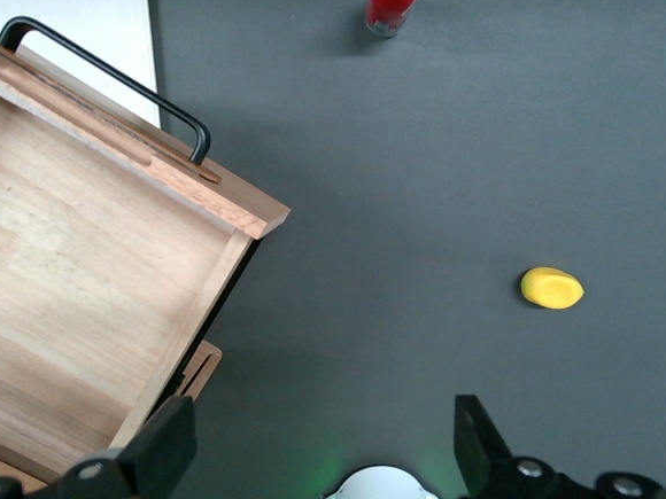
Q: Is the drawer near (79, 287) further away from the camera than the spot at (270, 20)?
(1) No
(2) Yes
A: (1)
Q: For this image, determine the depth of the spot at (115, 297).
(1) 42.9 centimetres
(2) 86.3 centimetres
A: (1)
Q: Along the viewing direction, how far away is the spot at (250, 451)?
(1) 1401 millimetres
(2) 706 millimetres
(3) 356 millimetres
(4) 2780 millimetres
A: (2)
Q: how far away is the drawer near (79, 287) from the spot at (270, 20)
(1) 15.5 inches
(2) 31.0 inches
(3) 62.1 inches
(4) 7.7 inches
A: (1)
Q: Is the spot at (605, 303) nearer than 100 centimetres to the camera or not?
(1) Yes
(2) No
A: (1)
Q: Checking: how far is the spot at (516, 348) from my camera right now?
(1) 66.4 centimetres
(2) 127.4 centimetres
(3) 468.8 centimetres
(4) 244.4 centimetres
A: (1)
